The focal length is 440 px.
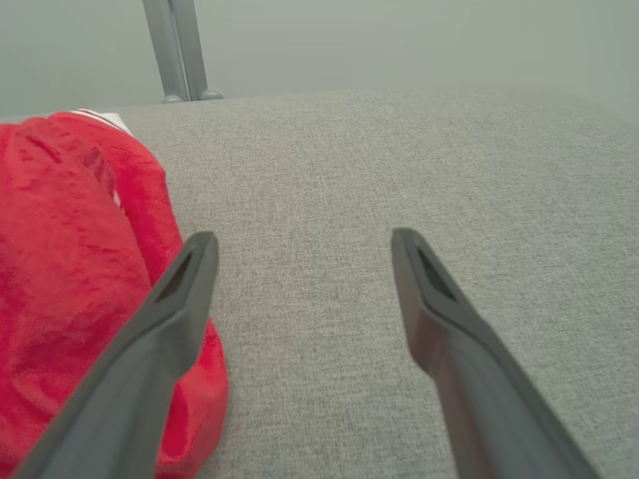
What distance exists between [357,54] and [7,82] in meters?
0.530

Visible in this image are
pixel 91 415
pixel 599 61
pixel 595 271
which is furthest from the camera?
pixel 599 61

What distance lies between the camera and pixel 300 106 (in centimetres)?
38.0

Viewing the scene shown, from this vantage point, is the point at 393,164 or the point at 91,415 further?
the point at 393,164

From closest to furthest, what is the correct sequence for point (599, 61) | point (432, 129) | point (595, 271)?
point (595, 271) → point (432, 129) → point (599, 61)

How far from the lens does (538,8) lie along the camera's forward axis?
70.9 cm

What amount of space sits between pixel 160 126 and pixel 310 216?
165 mm

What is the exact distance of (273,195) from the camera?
270 mm

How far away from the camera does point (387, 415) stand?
0.174 metres

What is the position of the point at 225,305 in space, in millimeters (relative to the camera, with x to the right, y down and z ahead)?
(-44, 31, 206)

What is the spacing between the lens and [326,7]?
629 mm

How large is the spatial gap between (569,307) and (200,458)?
17.5 centimetres

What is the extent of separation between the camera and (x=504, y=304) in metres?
0.215

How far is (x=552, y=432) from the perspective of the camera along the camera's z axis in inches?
2.62

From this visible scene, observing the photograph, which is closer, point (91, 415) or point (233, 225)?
point (91, 415)

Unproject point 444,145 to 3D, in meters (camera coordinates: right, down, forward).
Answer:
(0.091, -0.069, 0.325)

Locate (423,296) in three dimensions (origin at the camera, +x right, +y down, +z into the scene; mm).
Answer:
(21, 11, 92)

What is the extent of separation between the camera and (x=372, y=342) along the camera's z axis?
19.6cm

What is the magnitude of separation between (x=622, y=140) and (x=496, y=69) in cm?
47.1

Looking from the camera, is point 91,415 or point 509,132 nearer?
point 91,415

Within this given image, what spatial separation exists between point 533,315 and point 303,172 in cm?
15.6

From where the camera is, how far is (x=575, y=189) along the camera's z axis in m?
0.290

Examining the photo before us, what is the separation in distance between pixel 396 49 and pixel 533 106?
0.365m
